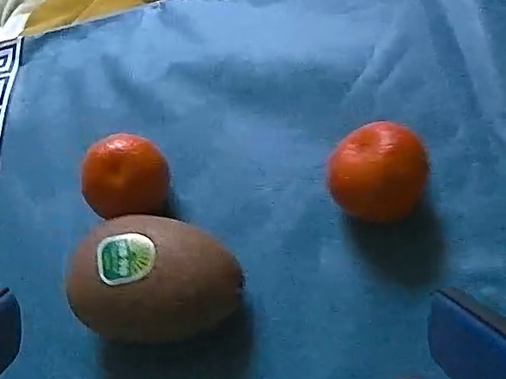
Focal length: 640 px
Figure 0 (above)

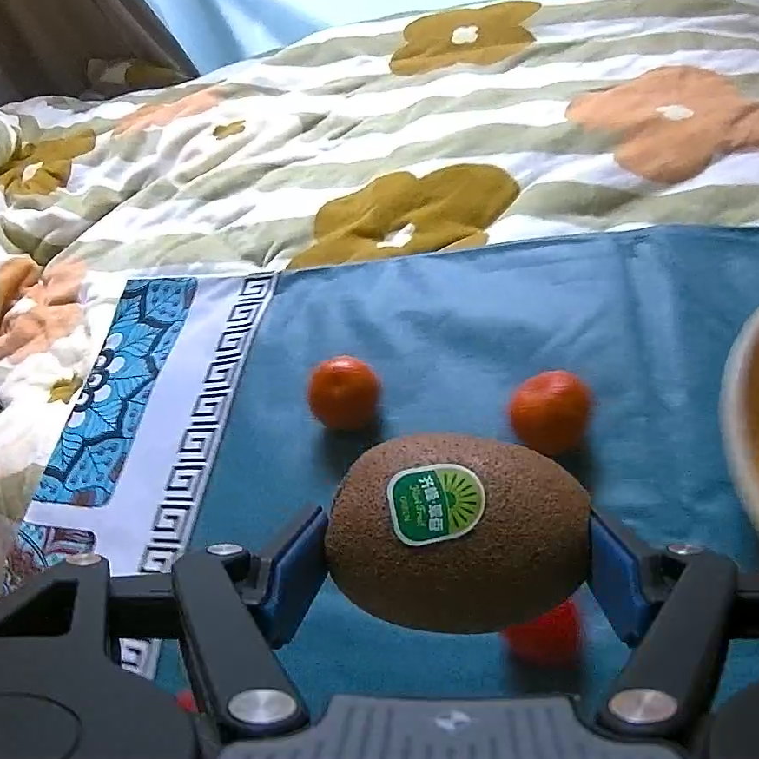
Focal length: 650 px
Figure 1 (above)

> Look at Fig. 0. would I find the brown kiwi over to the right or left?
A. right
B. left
B.
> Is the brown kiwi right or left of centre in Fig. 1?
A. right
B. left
A.
